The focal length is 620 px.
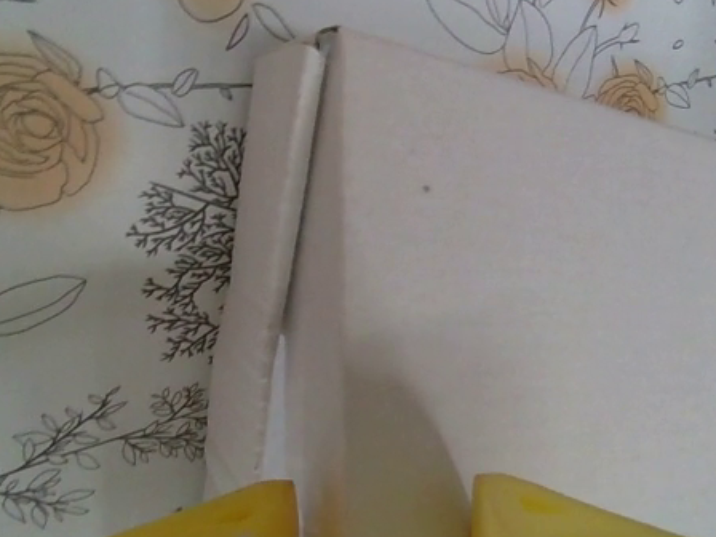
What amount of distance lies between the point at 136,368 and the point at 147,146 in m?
0.044

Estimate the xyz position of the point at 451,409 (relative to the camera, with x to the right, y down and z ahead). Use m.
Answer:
(0.015, 0.022, 0.096)

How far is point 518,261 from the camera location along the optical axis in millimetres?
106

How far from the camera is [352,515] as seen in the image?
3.38 inches

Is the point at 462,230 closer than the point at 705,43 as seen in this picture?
Yes

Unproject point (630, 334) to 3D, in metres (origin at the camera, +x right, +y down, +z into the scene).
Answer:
(0.053, 0.013, 0.118)

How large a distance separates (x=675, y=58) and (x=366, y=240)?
0.132m

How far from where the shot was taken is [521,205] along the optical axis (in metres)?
0.108

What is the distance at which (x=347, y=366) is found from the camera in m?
0.089

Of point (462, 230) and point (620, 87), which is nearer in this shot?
point (462, 230)

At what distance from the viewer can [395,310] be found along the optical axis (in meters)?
0.094

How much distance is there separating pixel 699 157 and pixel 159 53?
11.4cm

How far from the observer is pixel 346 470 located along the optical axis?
0.086 metres

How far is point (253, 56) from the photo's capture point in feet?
0.399

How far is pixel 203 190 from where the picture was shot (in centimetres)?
12.3

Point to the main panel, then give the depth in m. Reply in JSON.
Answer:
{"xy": [579, 296], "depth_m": 0.112}

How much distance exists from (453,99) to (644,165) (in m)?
0.048

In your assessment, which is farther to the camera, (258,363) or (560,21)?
(560,21)
